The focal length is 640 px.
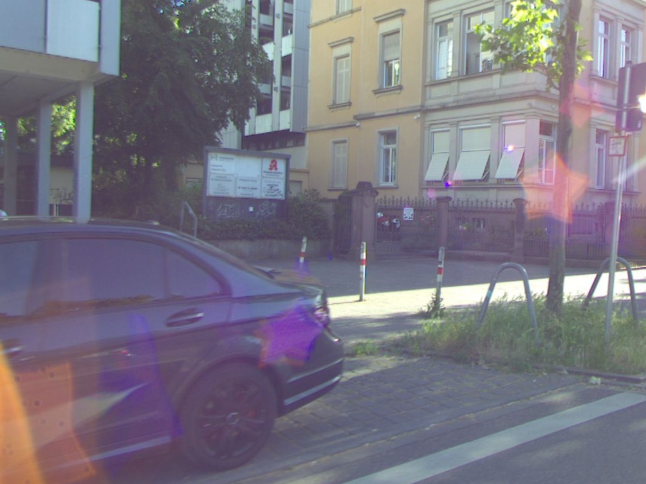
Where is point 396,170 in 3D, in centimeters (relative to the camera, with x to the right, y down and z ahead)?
(298, -275, 2537)

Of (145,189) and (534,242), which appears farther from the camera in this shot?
(145,189)

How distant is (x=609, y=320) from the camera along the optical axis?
294 inches

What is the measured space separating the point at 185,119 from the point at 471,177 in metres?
10.1

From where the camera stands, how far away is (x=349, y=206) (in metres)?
18.0

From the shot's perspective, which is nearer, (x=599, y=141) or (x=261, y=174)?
(x=261, y=174)

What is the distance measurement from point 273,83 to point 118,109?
28.8m

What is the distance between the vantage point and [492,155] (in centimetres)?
2179

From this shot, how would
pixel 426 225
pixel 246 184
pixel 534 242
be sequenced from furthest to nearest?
pixel 426 225 → pixel 534 242 → pixel 246 184

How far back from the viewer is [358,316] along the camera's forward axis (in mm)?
8733

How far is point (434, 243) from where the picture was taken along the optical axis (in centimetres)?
2111

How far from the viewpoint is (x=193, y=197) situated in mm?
16774

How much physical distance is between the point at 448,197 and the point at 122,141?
509 inches

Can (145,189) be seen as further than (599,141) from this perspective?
Yes

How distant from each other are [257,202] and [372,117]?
35.5 ft

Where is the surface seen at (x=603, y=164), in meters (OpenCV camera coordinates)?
(10.43, -2.74, 22.87)

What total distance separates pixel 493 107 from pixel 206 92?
10463 mm

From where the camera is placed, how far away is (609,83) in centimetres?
2211

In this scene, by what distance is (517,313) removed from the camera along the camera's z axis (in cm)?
737

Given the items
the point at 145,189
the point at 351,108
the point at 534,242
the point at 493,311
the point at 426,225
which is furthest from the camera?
the point at 351,108

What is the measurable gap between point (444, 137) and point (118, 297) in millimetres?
21362

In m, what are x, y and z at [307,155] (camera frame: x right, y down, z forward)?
(-0.77, -4.22, 32.55)

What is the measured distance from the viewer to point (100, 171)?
93.5ft
